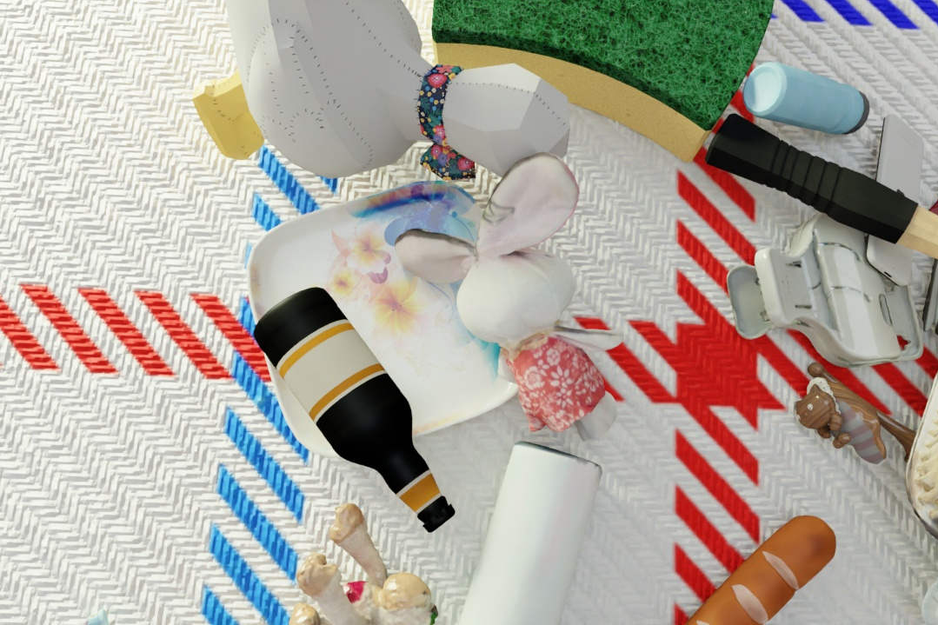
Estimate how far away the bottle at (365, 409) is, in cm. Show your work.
Edges: (279, 302), (443, 523)
Physical size: about 18.7 cm
Size in the image = sqrt((443 - 279)^2 + (523 - 302)^2) = 275 px
Focal length: about 800 px
Depth = focal length * physical size / size in the image = 800 * 18.7 / 275 = 54.4 cm
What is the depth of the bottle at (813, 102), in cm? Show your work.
Edges: (743, 84), (868, 114)
Physical size: about 10.0 cm
Size in the image = sqrt((868 - 743)^2 + (114 - 84)^2) = 129 px
Depth = focal length * physical size / size in the image = 800 * 10.0 / 129 = 62.0 cm
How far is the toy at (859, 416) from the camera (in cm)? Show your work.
Edges: (806, 388), (907, 460)
Physical size: about 9.2 cm
Size in the image = sqrt((907 - 806)^2 + (460 - 388)^2) = 124 px
Depth = focal length * physical size / size in the image = 800 * 9.2 / 124 = 59.4 cm
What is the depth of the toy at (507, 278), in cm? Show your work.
Edges: (482, 213), (613, 424)
Physical size: about 16.9 cm
Size in the image = sqrt((613 - 482)^2 + (424 - 213)^2) = 248 px
Depth = focal length * physical size / size in the image = 800 * 16.9 / 248 = 54.5 cm
